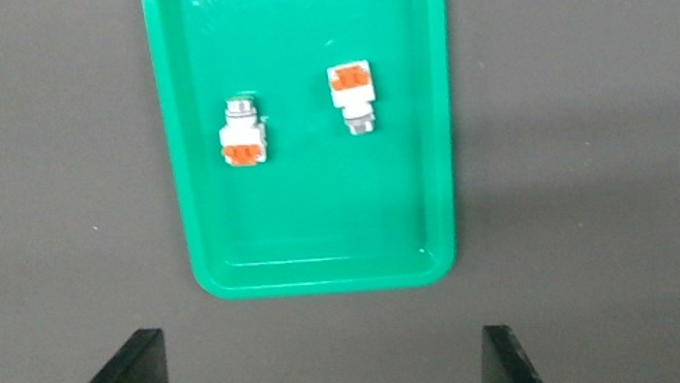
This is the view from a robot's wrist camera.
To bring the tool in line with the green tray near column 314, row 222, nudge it left.
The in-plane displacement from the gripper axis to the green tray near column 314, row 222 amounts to 3.7 cm left and 3.8 cm down.
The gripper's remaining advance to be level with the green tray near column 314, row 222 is 39.1 cm.
